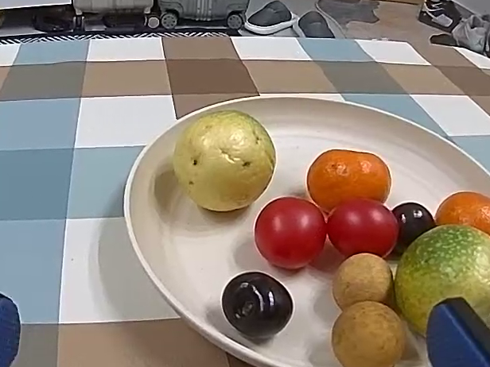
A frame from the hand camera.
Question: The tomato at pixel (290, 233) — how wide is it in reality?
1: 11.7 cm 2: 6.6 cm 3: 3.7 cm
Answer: 3

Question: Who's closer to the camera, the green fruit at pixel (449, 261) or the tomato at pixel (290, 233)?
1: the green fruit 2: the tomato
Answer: 1

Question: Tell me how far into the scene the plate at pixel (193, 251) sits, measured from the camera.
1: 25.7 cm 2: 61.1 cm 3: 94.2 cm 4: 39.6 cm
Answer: 1

